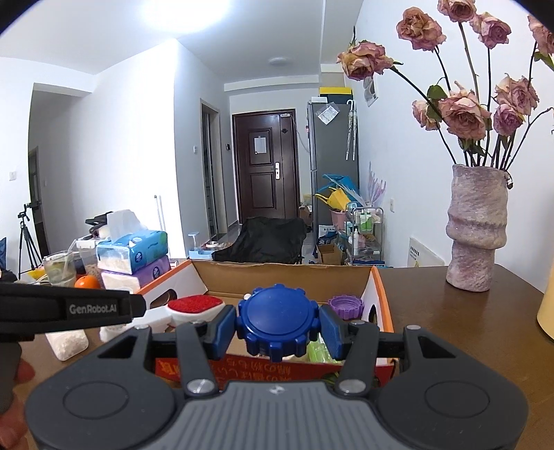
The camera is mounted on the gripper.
[request] Need to know the nearer one: pixel <292, 163> or the blue cap at <277, 320>.
[reply] Looks like the blue cap at <277, 320>.
[request] What's the distance from my viewpoint to pixel <433, 257> (cm)?
[reply] Close to 106.8 cm.
[request] What's the distance to pixel <225, 258> from the camera position (cm)?
[reply] Its depth is about 163.8 cm.
[request] Distance between pixel <433, 257> and pixel <292, 163> please
Measure in cm.
[reply] Close to 380.4 cm.
[request] depth check: pixel <363, 167> beyond pixel <185, 372>? Reply YES or NO.
[reply] YES.
[request] Estimate the camera's range to pixel <414, 244>. Measure in cm.
[reply] Maybe 129.1 cm.
[request] Could you estimate how far pixel <124, 251> is from the camera (cm)?
[reply] Its depth is about 41.3 cm.
[request] Find the real distance, not the image one, between pixel <363, 167> and the blue cap at <277, 320>. Measure in cm.
[reply] Just about 273.6 cm.
